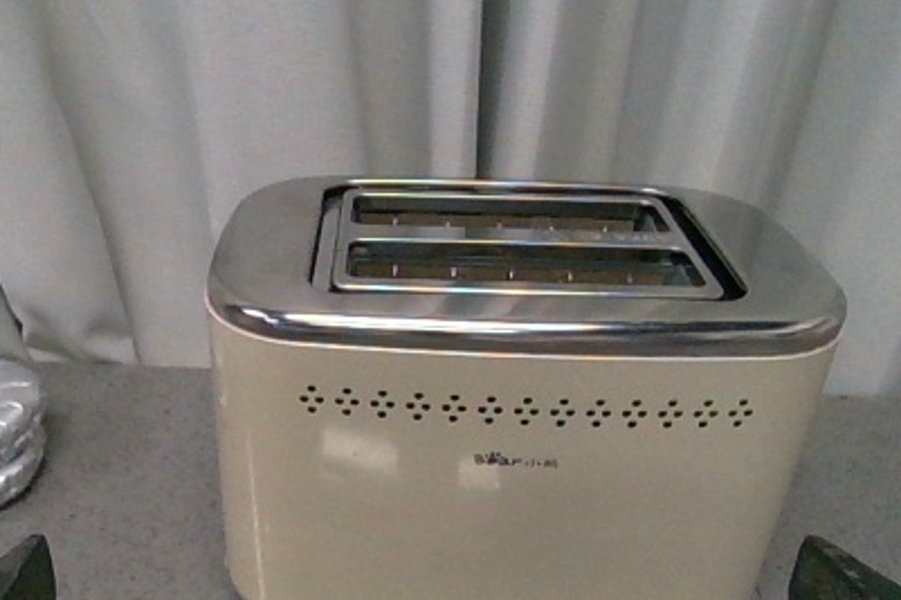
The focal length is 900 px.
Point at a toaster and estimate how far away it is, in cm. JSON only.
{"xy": [522, 419], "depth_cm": 33.6}
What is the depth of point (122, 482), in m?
0.526
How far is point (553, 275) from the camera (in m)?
0.365
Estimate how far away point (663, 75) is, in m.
0.550
